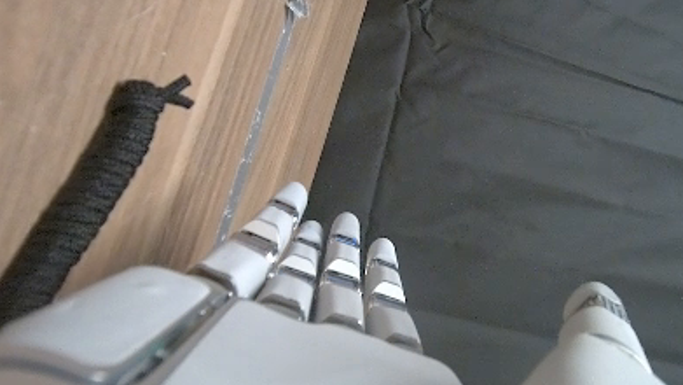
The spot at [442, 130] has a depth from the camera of 54 centimetres.
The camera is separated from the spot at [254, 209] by 32 centimetres.
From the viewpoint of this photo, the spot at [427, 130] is 54 centimetres away.
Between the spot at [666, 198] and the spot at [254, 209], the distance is 58 centimetres.
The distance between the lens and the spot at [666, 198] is 52 centimetres.
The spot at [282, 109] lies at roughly 32 centimetres from the camera.
